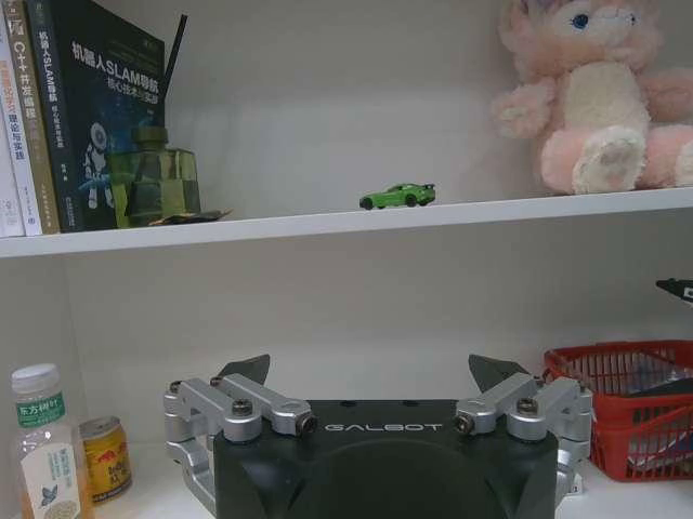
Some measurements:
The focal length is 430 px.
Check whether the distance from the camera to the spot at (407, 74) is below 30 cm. no
